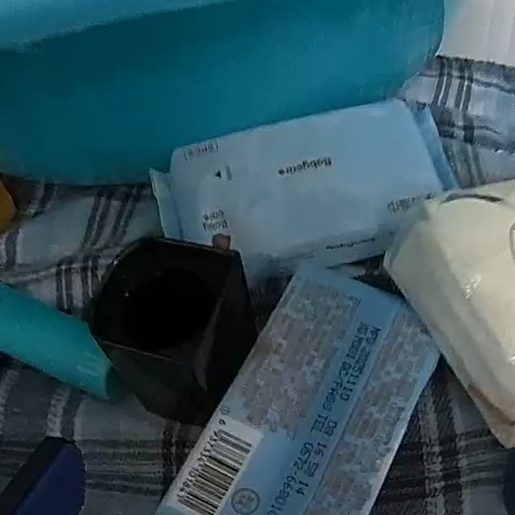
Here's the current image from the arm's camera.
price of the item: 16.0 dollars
<question>Figure out whether the blue plastic basin seen at 156,67 or the wipes pack seen at 310,178 is nearer the camera.</question>
<answer>The blue plastic basin.</answer>
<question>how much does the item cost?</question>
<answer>16.0 dollars</answer>
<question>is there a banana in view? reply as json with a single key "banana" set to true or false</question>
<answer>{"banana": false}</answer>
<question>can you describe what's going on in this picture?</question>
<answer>a bunch of household items are lying close together on plaid fabric, including pale blue soft packs, a black open container, a teal cylindrical object and a cream-coloured package. a big teal-blue object fills the top of the view, and one of the packs has a barcode showing.</answer>
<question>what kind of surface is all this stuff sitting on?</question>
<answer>it's sitting on a grey plaid cloth.</answer>
